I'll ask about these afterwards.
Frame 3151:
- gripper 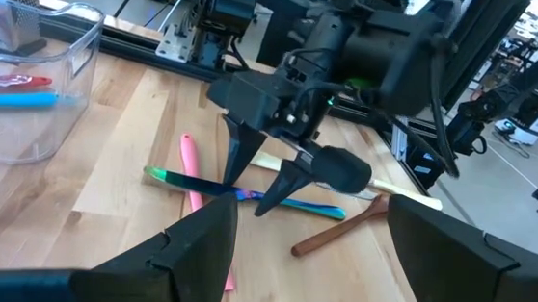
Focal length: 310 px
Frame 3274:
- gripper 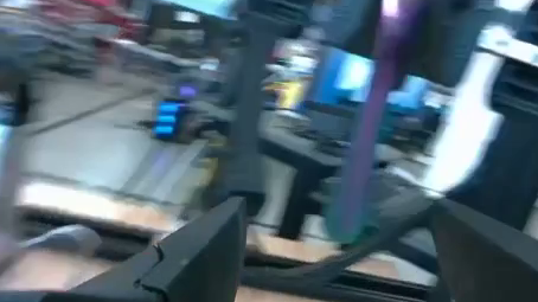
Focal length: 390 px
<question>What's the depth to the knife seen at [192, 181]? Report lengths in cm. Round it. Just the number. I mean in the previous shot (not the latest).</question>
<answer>32</answer>
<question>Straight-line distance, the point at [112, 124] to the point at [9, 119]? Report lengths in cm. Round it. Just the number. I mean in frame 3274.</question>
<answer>408</answer>
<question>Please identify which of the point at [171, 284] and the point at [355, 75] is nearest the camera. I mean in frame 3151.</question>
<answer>point at [171, 284]</answer>
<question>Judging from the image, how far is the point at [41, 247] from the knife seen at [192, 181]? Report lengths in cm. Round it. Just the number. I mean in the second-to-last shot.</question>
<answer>13</answer>
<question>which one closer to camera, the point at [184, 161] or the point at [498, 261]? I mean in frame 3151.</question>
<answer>point at [498, 261]</answer>
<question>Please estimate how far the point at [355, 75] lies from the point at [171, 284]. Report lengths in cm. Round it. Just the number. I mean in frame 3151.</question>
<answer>23</answer>
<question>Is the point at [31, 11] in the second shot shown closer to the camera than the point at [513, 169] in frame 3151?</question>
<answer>no</answer>
